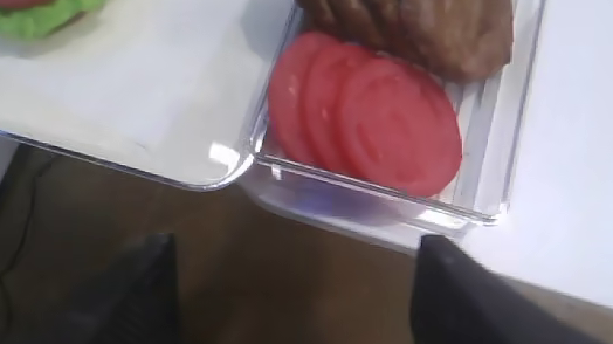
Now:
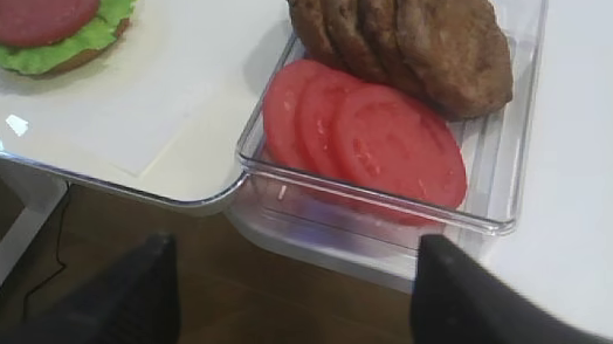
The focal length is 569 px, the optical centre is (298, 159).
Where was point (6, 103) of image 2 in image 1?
[6, 67]
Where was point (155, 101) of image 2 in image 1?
[155, 61]
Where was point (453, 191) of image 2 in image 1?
[448, 164]
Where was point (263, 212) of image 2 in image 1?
[270, 181]
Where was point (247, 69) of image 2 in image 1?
[245, 22]
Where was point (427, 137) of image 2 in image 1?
[427, 109]
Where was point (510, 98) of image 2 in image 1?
[509, 59]
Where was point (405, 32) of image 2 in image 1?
[409, 6]
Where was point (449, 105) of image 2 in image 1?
[449, 76]
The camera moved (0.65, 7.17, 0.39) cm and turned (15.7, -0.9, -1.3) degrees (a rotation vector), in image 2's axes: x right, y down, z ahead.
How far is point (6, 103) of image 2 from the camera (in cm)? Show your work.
Same point in image 1: (6, 67)
Lens distortion: small
Without the rotation = (6, 67) rotated by (-15.7, 0.9, 1.3) degrees = (20, 218)
Shift in y = 218 − 103 = 115 px
Pixels from centre = 218 − 159 = 59 px
Depth = (focal length × move down − pixels from centre × move ahead) / shift = (569 × 7.17 − 59 × 0.39) / 115 = (4079.73 − 23.01) / 115 = 4056.72 / 115 = 35.3 cm
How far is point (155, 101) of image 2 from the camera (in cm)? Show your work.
Same point in image 1: (155, 61)
Lens distortion: small
Without the rotation = (155, 61) rotated by (-15.7, 0.9, 1.3) degrees = (166, 215)
Shift in y = 215 − 101 = 114 px
Pixels from centre = 215 − 159 = 56 px
Depth = (focal length × move down − pixels from centre × move ahead) / shift = (569 × 7.17 − 56 × 0.39) / 114 = (4079.73 − 21.84) / 114 = 4057.89 / 114 = 35.6 cm
